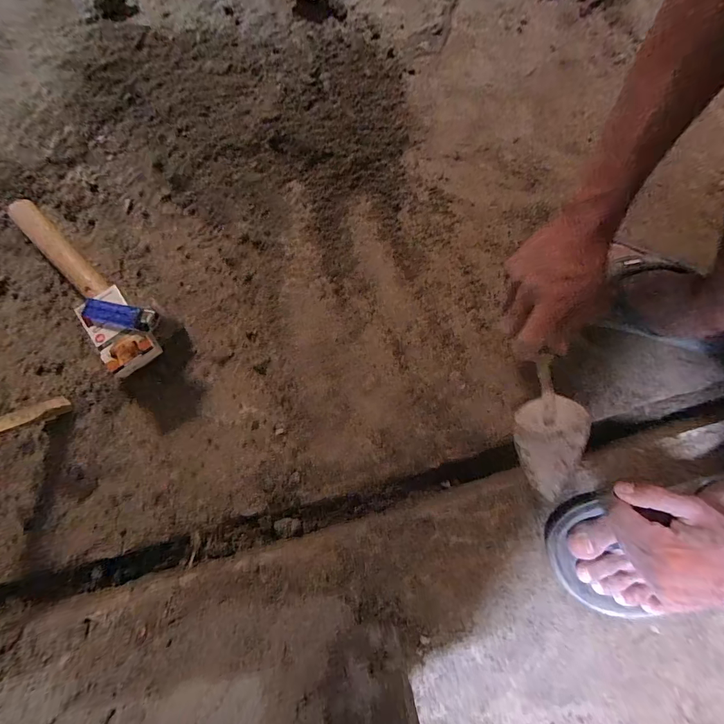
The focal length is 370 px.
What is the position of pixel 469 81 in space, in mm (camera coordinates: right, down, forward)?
(157, -409, 538)

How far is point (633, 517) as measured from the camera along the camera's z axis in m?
0.33

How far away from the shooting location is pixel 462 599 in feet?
1.27

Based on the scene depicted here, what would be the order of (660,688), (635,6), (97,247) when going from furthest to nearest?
(635,6) → (97,247) → (660,688)

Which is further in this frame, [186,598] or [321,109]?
[321,109]

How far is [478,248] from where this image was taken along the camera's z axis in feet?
1.59

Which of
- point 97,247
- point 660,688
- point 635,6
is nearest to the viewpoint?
point 660,688

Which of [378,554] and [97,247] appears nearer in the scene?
[378,554]

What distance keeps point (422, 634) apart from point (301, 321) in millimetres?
372

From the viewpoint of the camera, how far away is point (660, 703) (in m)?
0.36

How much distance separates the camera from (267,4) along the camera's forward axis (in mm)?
551

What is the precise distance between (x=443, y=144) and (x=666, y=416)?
0.47m

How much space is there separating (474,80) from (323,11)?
0.813ft

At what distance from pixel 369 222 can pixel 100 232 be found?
0.36 metres

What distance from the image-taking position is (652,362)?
455 mm

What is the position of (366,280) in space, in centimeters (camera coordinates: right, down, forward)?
(0.6, -10.6, 48.0)

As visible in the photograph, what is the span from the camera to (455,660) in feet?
1.23

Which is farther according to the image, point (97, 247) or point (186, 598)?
point (97, 247)

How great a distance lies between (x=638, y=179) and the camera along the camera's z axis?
319mm

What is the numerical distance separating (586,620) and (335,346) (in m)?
0.40

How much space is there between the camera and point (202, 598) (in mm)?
390

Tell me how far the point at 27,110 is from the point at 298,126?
0.41 meters

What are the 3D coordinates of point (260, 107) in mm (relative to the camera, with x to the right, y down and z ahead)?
(-140, -353, 511)
